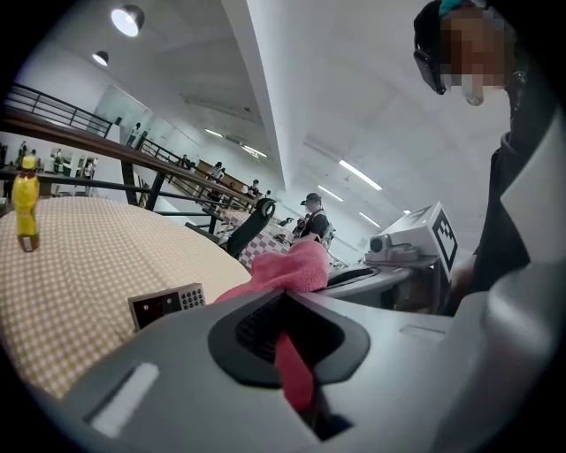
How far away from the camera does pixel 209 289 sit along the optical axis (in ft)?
1.232

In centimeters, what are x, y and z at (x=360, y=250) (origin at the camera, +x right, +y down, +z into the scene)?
(337.1, 122.6, 518.5)

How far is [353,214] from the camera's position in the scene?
531.1cm

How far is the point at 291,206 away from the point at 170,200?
4384 millimetres

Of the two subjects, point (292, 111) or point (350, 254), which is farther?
point (350, 254)

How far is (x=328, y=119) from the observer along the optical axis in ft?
8.827

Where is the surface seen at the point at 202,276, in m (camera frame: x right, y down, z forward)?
(-0.279, 0.191, 0.411)

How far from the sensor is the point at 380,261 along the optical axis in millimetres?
138

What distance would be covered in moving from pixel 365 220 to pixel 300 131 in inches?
175.27

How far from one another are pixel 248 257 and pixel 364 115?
3389mm

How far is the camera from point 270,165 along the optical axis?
5.495 m

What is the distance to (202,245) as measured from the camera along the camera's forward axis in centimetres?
58.3

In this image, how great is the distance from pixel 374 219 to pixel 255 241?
5.623m

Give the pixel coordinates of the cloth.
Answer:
(289, 366)

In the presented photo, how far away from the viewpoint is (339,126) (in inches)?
106.88

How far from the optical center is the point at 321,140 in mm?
3586

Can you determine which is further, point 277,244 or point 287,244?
point 287,244

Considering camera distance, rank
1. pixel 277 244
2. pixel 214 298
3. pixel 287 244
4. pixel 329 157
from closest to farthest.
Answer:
pixel 214 298 < pixel 277 244 < pixel 287 244 < pixel 329 157
